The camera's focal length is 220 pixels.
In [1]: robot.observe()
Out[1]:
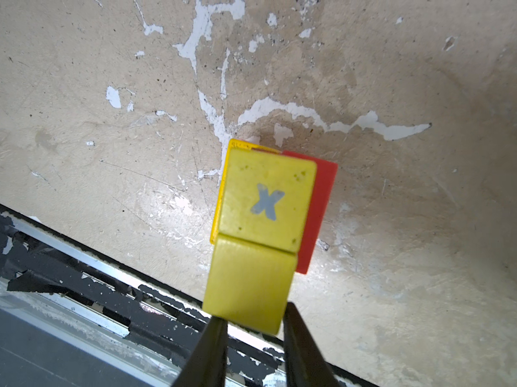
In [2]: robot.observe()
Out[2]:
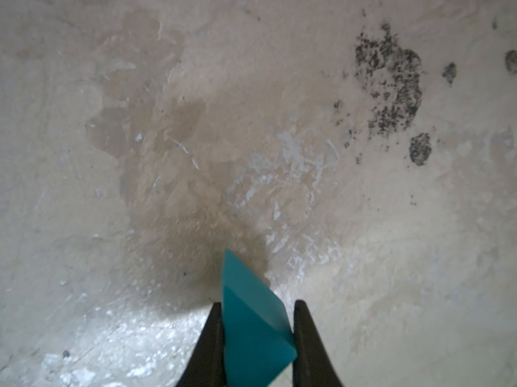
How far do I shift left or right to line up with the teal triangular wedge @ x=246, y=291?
Left: 0.2 centimeters
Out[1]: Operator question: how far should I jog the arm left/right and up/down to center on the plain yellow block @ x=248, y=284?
Left: 0.1 centimeters, up: 2.5 centimeters
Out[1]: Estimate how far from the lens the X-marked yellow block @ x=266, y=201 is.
7.3 centimeters
